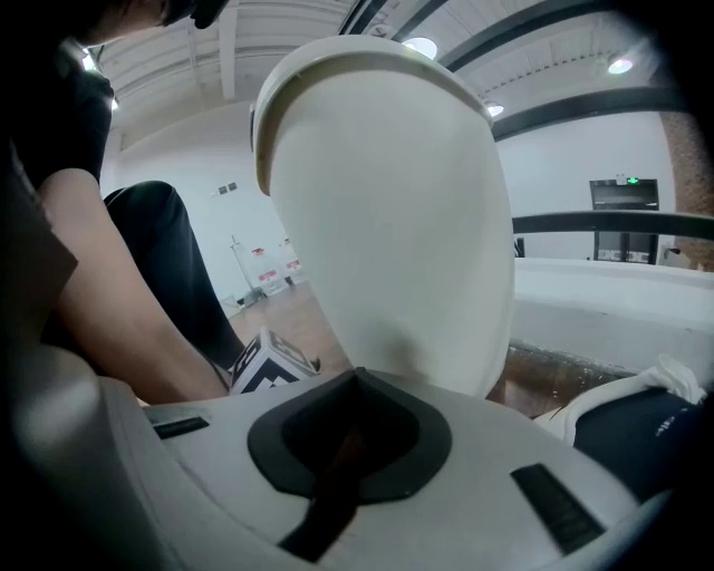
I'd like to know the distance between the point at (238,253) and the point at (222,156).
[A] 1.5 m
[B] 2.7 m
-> A
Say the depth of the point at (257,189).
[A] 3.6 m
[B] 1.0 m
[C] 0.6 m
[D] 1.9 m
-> D
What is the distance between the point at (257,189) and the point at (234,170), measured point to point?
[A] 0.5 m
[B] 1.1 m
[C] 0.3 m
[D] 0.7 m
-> A
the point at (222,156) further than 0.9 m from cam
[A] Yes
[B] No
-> A
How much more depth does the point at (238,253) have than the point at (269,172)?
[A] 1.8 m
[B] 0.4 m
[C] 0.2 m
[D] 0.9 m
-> A
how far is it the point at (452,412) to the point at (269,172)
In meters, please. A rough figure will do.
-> 0.2 m
